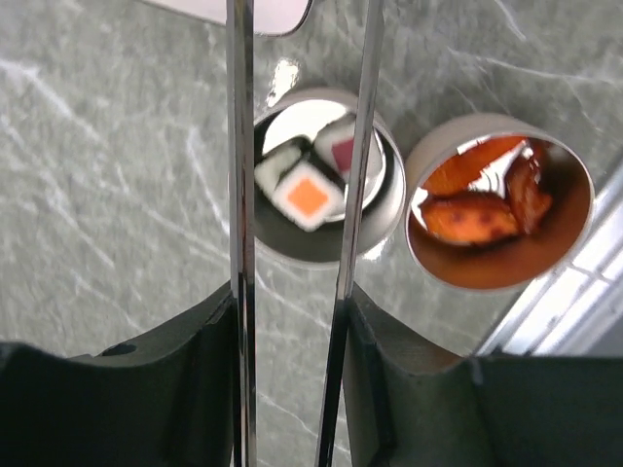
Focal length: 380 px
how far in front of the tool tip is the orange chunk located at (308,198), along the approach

around 4 inches

